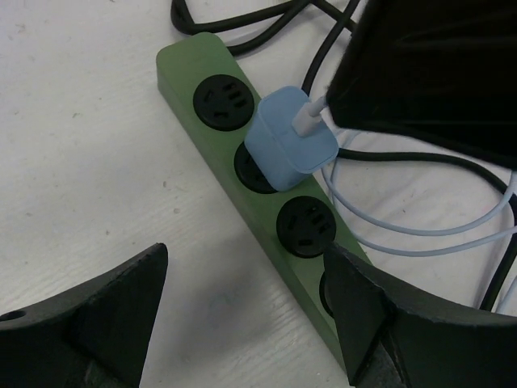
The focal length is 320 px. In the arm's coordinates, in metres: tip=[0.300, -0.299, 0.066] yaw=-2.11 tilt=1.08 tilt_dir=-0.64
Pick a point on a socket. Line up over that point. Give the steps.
Socket: at (266, 219)
Where the gripper would land: (233, 254)
Offset right in the image ≈ 0.016 m
Offset up in the image ≈ 0.019 m
Image right, in the arm's axes = (cos(yaw), sin(yaw)) = (cos(-2.11), sin(-2.11)) = (-0.513, -0.858)
Image up, in the arm's axes = (-sin(yaw), cos(yaw)) = (0.858, -0.513)
Move = offset right × image right + offset up × image up = 0.016 × (-0.513, -0.858) + 0.019 × (0.858, -0.513) = (0.008, -0.023) m
Target = tip + move = (0.300, -0.299) + (0.008, -0.023) = (0.308, -0.322) m
Length of the move = √(0.008² + (-0.023)²) = 0.024 m
Lined up to begin with (within 0.02 m)? 0.024 ≥ 0.02, so no
